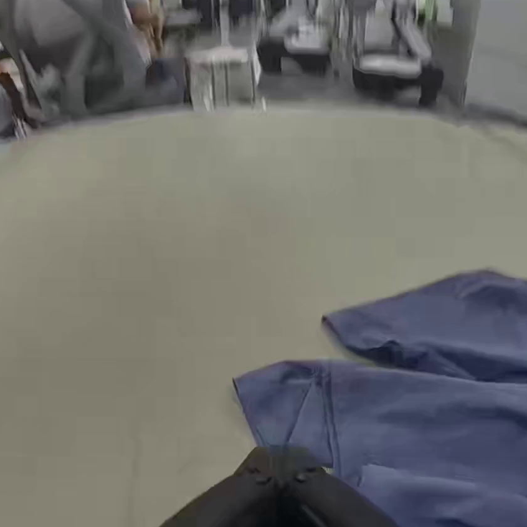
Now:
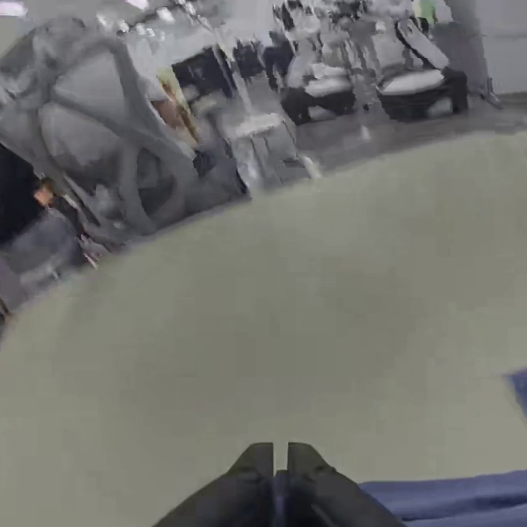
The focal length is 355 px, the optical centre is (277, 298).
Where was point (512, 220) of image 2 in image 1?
[438, 183]
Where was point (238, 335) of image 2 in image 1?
[136, 216]
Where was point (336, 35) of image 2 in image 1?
[334, 1]
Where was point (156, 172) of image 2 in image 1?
[107, 63]
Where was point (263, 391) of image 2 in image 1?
[143, 267]
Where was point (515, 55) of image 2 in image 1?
[497, 73]
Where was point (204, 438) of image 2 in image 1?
[73, 302]
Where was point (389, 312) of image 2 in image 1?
[290, 223]
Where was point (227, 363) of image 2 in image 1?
[117, 238]
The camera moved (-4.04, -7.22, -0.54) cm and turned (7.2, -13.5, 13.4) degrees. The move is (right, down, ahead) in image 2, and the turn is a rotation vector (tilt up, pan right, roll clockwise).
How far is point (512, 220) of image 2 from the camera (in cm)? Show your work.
Match in image 1: (438, 183)
Lens distortion: too large to triangulate
Depth ≈ 49.1 cm
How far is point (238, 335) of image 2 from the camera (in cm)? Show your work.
Match in image 1: (136, 216)
Lens distortion: too large to triangulate
Depth ≈ 51.0 cm
